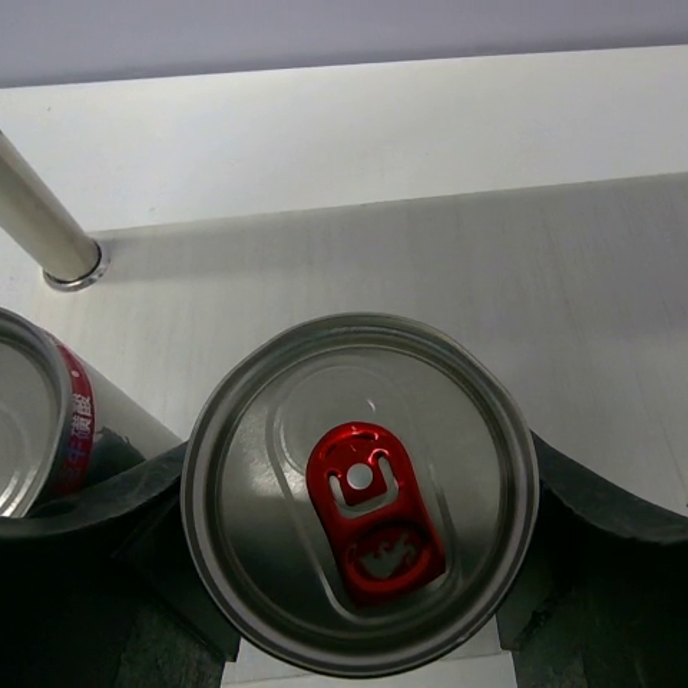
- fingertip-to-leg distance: 0.169 m
